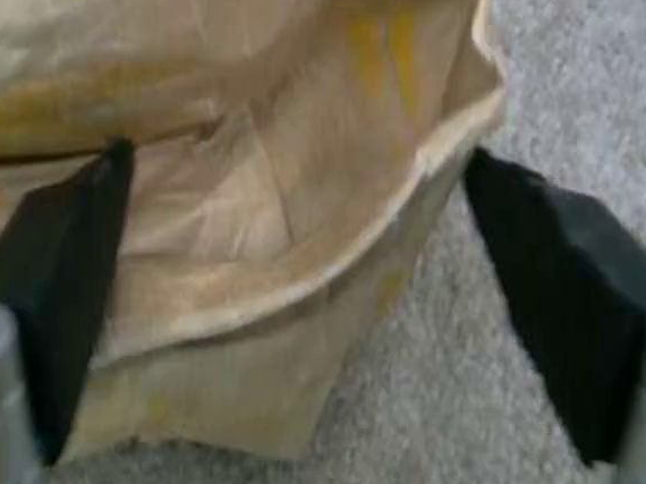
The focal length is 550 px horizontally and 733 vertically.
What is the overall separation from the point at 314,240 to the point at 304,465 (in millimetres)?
51

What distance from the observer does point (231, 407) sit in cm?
11.5

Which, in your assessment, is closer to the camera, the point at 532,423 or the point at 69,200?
the point at 69,200

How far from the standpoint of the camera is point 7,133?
9.6 centimetres

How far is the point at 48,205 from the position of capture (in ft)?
0.298

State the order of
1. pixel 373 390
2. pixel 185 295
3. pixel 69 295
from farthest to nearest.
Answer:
pixel 373 390 > pixel 185 295 > pixel 69 295

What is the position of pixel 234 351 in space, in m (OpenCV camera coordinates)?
(-0.018, 0.016, 0.108)

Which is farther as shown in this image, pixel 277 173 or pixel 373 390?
pixel 373 390

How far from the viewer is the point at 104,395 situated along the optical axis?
104mm

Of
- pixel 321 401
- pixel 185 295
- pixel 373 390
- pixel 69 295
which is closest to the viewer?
pixel 69 295

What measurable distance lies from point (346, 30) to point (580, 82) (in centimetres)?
11.2

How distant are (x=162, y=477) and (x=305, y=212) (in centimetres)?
6.0

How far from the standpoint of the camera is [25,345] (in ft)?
0.242

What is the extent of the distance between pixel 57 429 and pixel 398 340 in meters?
0.097

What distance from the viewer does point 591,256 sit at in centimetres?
9.2

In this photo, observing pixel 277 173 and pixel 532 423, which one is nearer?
pixel 277 173

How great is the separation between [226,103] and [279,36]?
1.6 cm

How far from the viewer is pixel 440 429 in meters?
0.154

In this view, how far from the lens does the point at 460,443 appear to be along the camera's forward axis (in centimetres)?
15.4

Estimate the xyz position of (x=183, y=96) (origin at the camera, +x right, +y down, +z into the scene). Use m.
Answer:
(-0.028, -0.022, 0.106)

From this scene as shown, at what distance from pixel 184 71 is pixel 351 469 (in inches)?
3.41

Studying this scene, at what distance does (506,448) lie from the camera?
158 mm

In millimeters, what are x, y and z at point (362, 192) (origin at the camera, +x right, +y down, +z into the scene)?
(8, -8, 118)
